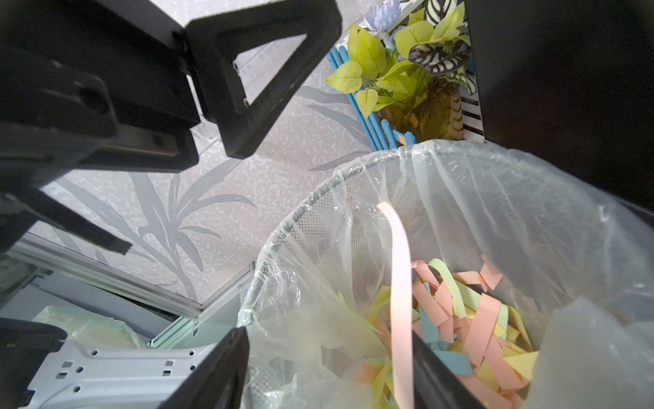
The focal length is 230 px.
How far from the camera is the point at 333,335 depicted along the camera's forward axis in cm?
24.4

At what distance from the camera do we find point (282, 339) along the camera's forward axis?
0.192m

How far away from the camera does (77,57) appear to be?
74mm

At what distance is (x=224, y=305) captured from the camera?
62.6cm

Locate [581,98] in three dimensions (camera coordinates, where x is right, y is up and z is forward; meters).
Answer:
(0.174, 0.066, 0.151)

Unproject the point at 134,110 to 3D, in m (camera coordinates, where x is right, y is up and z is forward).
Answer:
(-0.075, 0.036, 0.093)

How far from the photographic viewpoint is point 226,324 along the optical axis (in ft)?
1.941

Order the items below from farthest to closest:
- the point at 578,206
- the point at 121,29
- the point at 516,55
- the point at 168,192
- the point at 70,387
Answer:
the point at 168,192 > the point at 70,387 > the point at 516,55 > the point at 578,206 > the point at 121,29

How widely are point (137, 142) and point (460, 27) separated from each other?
1.126 ft

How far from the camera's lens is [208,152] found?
0.483 meters

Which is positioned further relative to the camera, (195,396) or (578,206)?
(578,206)

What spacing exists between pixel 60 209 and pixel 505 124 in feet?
1.055

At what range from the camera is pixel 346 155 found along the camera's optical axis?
583 mm

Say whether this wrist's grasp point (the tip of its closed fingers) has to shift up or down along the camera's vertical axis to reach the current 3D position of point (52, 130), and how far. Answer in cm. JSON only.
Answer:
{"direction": "up", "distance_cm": 6.8}

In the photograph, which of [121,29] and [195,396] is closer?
[195,396]

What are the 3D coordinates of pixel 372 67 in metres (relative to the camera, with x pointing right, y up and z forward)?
(0.082, 0.199, 0.356)

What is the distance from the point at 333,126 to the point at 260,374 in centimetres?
47.2

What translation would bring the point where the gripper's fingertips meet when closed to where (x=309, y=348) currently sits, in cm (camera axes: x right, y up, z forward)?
(-1.0, -7.2, 11.7)

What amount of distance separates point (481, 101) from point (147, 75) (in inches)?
10.68

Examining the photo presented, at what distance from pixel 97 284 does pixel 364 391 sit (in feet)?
1.976

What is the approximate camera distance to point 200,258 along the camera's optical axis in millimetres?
601

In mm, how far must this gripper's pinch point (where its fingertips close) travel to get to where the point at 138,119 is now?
114

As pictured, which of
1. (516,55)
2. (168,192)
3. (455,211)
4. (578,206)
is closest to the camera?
(578,206)

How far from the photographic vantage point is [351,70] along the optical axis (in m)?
0.356

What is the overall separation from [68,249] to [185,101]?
0.603 m

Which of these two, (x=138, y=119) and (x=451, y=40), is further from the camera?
(x=451, y=40)

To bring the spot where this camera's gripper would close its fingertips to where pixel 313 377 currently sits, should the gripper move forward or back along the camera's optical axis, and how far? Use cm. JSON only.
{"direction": "forward", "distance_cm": 9.2}
